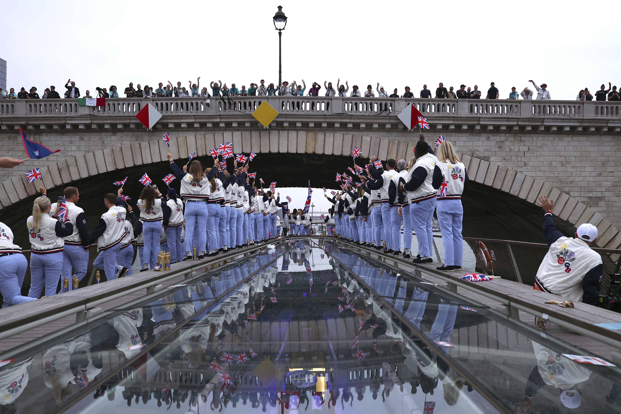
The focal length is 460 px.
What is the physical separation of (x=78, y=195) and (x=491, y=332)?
7.92 m

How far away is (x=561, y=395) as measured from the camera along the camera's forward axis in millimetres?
2316

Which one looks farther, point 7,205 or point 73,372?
point 7,205

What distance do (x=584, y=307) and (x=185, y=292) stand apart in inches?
167

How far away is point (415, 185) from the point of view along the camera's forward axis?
26.3 feet

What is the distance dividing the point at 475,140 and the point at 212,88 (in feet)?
41.9

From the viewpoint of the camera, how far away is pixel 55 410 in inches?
86.4

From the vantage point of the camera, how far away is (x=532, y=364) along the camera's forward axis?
276 centimetres

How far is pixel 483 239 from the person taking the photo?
9.12 metres

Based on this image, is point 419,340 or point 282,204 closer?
point 419,340

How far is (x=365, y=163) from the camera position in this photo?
2328 cm

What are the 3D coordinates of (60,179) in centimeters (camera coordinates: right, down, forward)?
(-1142, -128, 2102)

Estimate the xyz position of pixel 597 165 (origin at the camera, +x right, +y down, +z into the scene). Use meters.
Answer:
(12.89, -1.88, 20.67)

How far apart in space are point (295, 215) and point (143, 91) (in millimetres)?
14509

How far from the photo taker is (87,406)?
7.39ft

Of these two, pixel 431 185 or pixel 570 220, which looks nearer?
pixel 431 185

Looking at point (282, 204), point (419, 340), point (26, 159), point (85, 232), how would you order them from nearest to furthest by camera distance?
point (419, 340), point (85, 232), point (26, 159), point (282, 204)

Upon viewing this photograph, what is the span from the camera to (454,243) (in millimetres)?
7672

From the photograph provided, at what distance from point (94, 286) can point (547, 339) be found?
4837 mm

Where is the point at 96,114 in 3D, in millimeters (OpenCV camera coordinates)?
(-9640, -4155, 20719)

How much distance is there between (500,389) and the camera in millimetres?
2400

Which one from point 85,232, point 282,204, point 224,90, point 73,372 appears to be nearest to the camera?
point 73,372

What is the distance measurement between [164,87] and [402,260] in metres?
18.9
